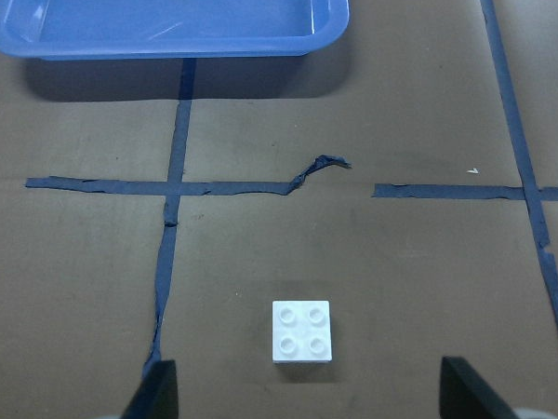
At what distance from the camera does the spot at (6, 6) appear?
31.6 centimeters
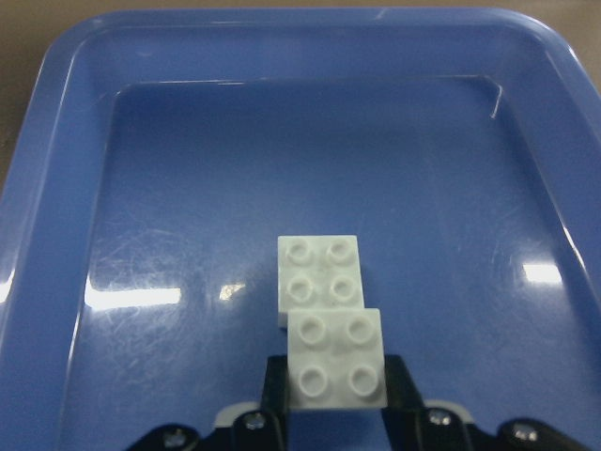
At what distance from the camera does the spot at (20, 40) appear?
25.5 centimeters
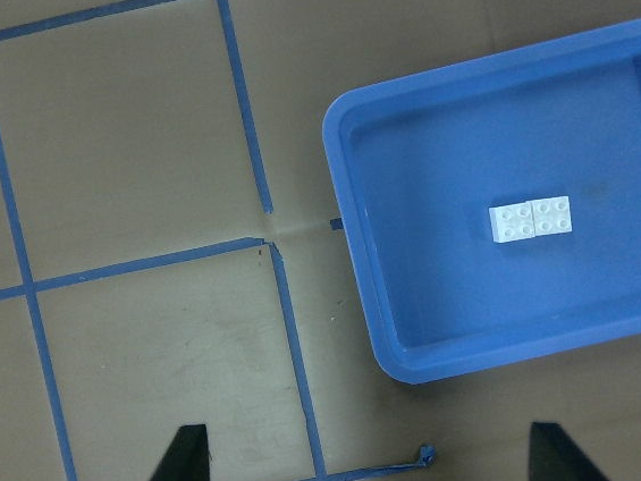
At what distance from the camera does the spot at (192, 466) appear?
12.9 centimeters
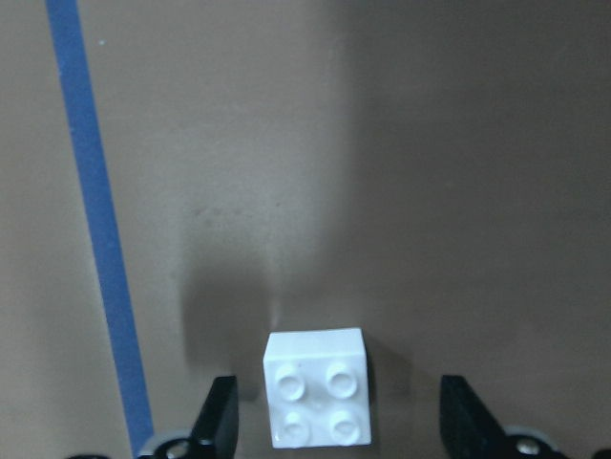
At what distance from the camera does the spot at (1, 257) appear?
15.8 centimeters
